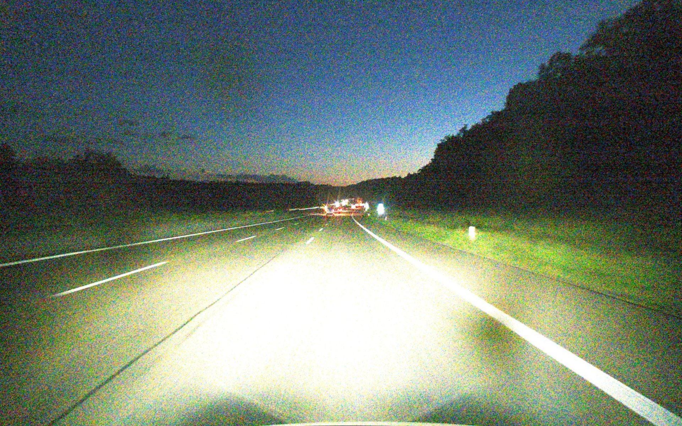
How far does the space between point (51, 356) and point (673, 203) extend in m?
17.6

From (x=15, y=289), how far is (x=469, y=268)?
11.7 metres

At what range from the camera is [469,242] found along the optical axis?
25.8 meters

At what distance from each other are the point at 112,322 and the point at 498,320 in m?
5.52

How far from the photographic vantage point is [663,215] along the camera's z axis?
17751 mm

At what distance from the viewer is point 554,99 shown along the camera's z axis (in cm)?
7065

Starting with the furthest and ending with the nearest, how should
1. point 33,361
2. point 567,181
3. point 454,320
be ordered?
point 567,181 > point 454,320 > point 33,361

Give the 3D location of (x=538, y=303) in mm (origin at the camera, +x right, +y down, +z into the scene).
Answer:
(3459, 1618, 10322)

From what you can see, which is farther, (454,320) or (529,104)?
(529,104)

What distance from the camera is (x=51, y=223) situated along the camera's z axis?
19.8 m

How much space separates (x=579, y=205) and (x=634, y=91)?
2954 cm

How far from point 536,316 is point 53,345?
6.82m

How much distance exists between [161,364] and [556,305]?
7.07 m

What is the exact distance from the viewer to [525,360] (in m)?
6.24

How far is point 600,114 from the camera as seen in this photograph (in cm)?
4448

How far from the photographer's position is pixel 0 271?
46.2ft

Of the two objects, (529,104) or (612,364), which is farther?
(529,104)

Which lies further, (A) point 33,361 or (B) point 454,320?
(B) point 454,320

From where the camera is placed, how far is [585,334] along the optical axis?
25.1 ft

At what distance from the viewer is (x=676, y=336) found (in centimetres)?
788

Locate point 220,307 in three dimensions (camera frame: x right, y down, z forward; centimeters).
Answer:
(-205, 152, 929)

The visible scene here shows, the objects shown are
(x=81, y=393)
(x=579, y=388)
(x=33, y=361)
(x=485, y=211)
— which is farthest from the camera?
(x=485, y=211)

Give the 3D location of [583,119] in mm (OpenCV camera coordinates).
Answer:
(18851, -6847, 45686)
